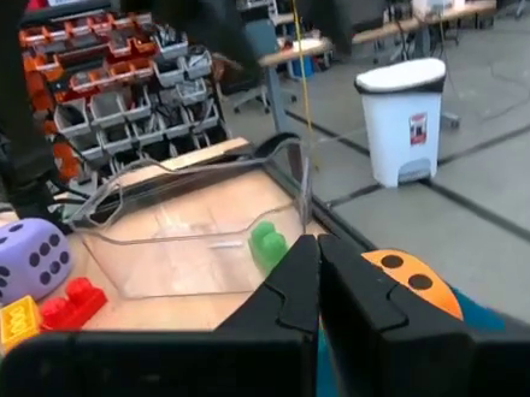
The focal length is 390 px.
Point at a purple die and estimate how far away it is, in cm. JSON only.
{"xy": [18, 258], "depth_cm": 44.5}
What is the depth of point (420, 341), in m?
0.044
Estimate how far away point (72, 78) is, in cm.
197.1
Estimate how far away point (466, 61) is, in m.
4.117
